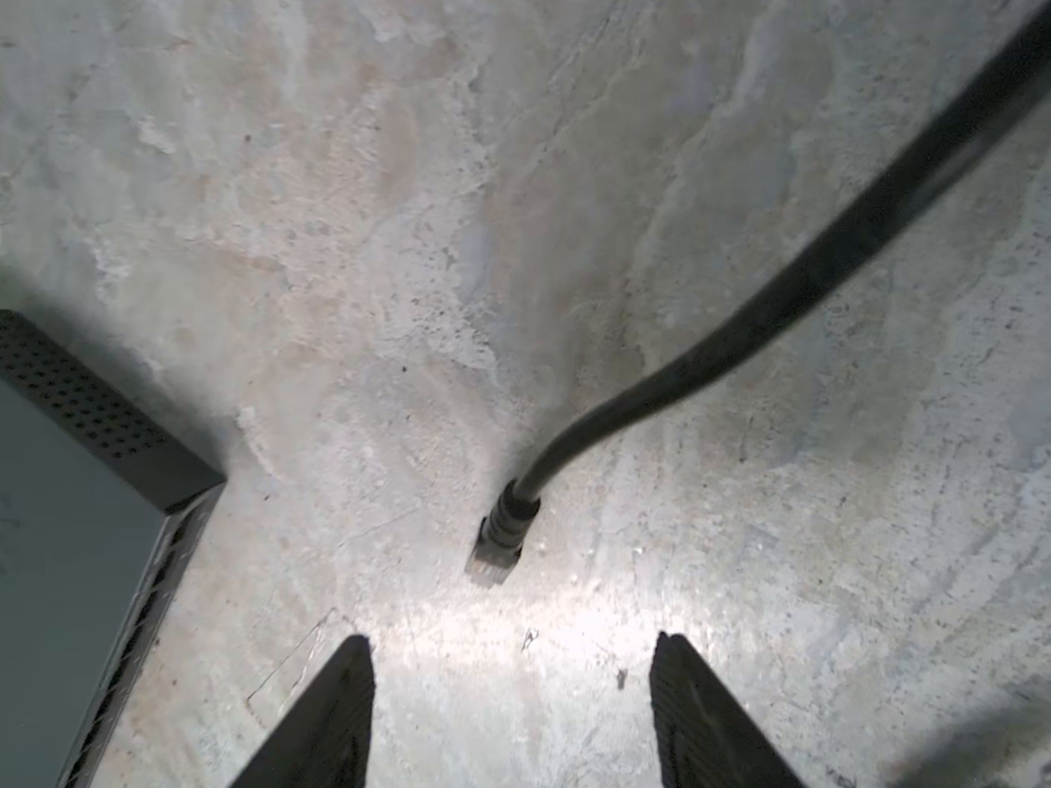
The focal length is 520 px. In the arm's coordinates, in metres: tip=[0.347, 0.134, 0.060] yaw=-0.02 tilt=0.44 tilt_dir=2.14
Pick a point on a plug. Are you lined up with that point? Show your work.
Plug: at (496, 552)
Spot straight below the gripper: (553, 537)
Offset right in the image ≈ -0.016 m
Offset up in the image ≈ -0.005 m
Image right, in the arm's axes = (cos(yaw), sin(yaw)) = (cos(-0.02), sin(-0.02)) = (1.000, -0.020)
Image up, in the arm's axes = (-sin(yaw), cos(yaw)) = (0.020, 1.000)
Move = offset right × image right + offset up × image up = -0.016 × (1.000, -0.020) + (-0.005) × (0.020, 1.000) = (-0.016, -0.005) m
Target = tip + move = (0.347, 0.134) + (-0.016, -0.005) = (0.331, 0.129) m
Length of the move = √((-0.016)² + (-0.005)²) = 0.017 m
Lined up (within 0.02 m)? 0.017 < 0.02, so yes
